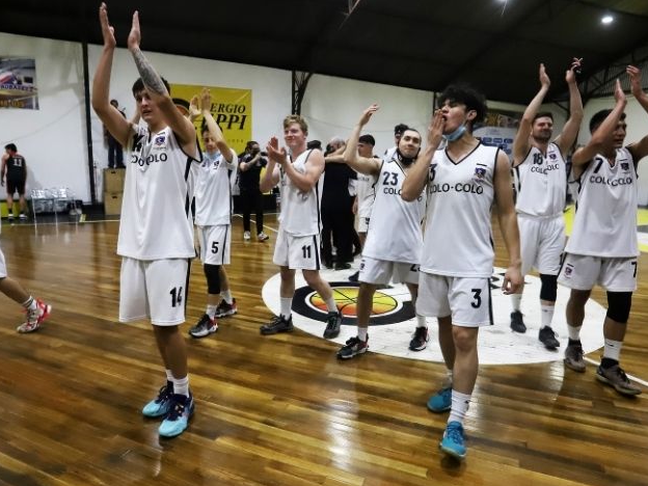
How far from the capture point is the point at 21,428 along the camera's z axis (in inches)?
97.9

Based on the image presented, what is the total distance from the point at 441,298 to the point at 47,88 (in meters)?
13.0

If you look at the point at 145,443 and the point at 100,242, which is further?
the point at 100,242

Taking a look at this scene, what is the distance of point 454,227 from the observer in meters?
2.48

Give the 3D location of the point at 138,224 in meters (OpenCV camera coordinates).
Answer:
(-1.00, -0.10, 2.36)

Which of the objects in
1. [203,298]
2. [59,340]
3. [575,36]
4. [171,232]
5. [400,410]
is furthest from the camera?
[575,36]

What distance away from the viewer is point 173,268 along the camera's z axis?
237cm

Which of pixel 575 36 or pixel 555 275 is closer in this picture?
pixel 555 275

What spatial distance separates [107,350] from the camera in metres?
3.62

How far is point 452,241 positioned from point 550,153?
2.21 metres

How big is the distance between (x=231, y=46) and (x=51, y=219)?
7.26 m

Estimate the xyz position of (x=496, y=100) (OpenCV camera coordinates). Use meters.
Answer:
(7.57, -6.31, 20.41)

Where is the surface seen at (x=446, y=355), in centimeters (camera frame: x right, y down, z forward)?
(75, 70, 283)

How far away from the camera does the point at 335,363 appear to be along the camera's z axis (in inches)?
138

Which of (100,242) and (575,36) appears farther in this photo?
(575,36)

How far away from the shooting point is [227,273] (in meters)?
6.28

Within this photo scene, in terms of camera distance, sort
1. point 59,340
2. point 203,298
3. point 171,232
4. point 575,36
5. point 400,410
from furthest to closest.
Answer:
point 575,36, point 203,298, point 59,340, point 400,410, point 171,232

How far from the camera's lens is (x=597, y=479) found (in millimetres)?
2307

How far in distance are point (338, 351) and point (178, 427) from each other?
5.08ft

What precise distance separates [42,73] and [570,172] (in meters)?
13.0

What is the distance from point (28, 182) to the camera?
38.5ft

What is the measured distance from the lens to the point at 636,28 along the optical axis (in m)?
17.6

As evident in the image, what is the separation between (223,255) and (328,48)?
1209 centimetres
